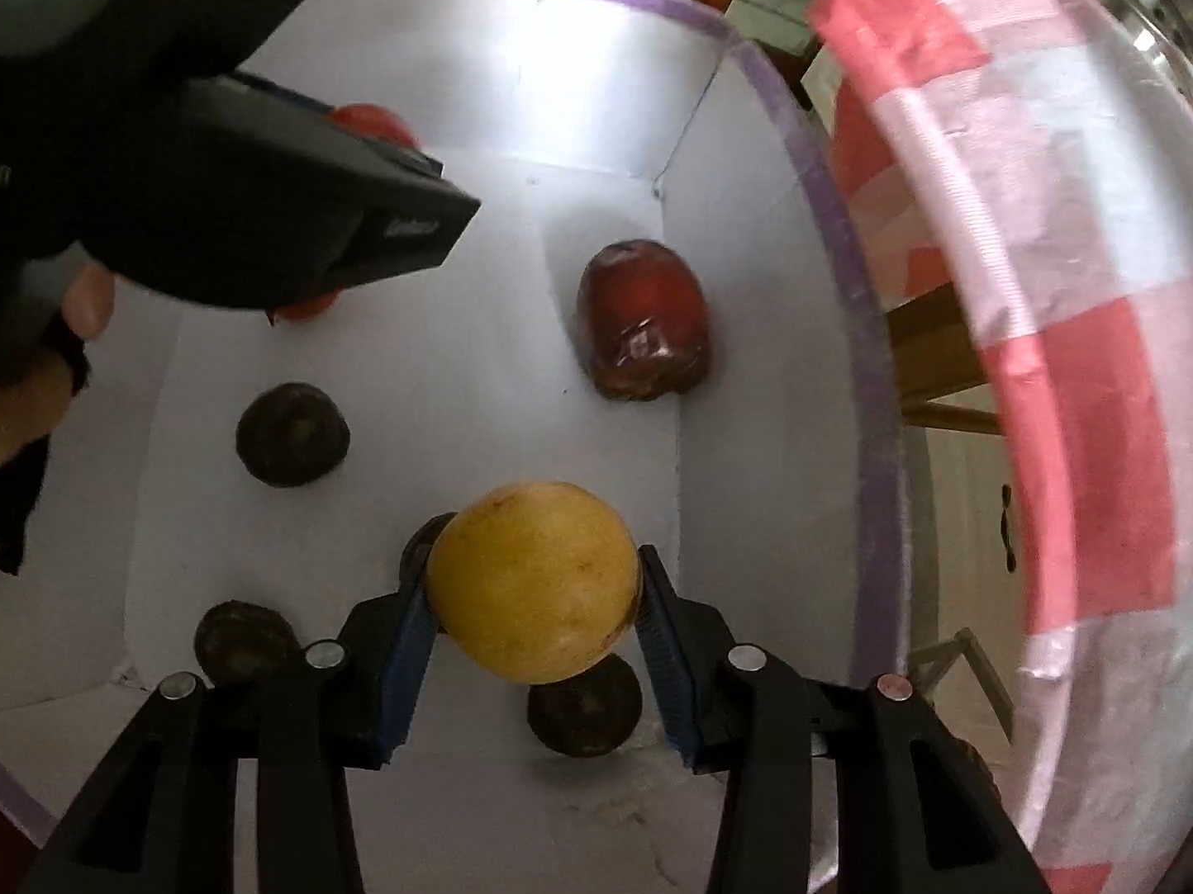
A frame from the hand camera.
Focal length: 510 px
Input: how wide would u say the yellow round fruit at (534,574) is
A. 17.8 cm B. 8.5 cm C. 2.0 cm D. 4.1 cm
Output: D. 4.1 cm
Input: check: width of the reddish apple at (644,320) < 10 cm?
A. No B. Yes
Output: B. Yes
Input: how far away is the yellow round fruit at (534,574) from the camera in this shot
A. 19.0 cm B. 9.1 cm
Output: B. 9.1 cm
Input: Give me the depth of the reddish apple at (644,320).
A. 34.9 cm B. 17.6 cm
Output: B. 17.6 cm
